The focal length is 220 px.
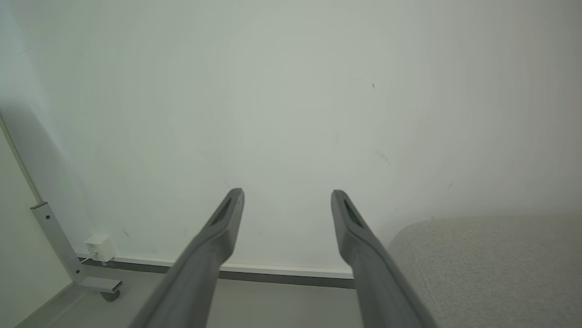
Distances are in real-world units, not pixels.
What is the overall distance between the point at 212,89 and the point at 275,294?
0.65 m

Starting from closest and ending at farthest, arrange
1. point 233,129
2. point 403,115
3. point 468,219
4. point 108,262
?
point 468,219 → point 403,115 → point 233,129 → point 108,262

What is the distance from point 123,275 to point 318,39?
1079 millimetres

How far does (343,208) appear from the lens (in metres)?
0.09

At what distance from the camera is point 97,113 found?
65.7cm

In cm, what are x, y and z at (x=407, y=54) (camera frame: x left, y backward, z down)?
(-24.4, -44.2, -26.3)

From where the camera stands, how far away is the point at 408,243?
1.342ft

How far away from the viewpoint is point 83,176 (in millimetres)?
767

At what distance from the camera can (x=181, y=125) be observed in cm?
61.2

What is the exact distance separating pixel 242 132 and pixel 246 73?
144 millimetres

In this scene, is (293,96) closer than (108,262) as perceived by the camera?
Yes

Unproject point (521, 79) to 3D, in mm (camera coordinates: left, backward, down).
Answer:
(-466, -409, -207)

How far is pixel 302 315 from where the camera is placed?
65.0 cm

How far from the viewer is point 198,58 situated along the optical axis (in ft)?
1.76

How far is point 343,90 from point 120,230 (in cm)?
92.4

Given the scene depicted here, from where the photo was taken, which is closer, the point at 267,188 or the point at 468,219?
the point at 468,219

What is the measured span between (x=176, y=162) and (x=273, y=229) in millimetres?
354

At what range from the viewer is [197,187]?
68.0 centimetres

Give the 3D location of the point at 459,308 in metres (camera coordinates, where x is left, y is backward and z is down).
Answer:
(-0.213, -0.262, 0.156)

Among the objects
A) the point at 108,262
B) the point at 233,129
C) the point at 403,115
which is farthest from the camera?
the point at 108,262

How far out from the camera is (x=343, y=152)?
54.9 cm

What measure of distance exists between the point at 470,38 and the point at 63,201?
1367mm

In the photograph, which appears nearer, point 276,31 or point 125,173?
point 276,31
